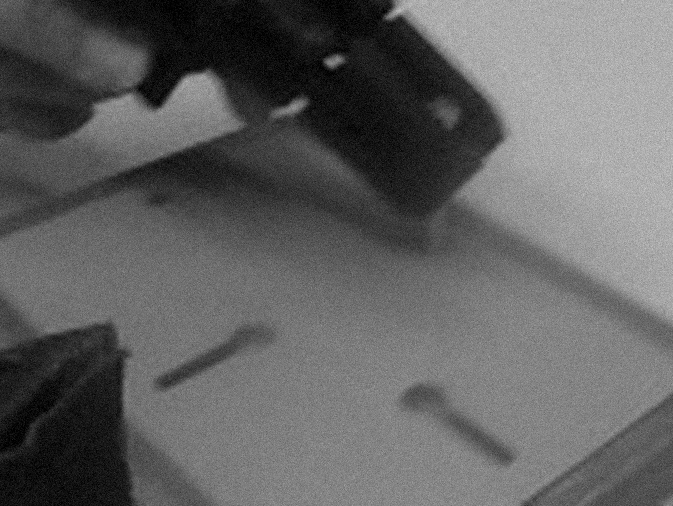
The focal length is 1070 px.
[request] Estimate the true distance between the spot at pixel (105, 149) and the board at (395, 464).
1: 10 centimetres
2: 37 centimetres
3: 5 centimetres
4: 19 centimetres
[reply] 4
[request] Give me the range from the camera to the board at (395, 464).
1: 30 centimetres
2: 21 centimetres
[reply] 2
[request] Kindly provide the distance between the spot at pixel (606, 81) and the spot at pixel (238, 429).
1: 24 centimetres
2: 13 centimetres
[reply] 1
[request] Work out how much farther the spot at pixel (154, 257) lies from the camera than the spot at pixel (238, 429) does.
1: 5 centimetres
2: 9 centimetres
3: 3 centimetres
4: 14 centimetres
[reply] 1
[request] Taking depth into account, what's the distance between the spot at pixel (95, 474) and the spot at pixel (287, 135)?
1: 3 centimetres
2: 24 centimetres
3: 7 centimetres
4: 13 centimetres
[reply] 2
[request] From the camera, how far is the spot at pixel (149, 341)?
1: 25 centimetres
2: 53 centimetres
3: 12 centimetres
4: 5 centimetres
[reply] 1
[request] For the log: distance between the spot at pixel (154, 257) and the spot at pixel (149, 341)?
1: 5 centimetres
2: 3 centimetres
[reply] 2
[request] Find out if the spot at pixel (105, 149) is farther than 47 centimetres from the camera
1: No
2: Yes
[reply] 1
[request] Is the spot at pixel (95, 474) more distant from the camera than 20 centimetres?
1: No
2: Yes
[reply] 1
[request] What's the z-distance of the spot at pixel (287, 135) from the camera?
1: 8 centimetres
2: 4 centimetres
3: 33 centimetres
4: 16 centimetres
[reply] 3
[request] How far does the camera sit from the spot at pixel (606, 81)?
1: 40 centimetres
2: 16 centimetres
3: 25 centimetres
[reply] 1
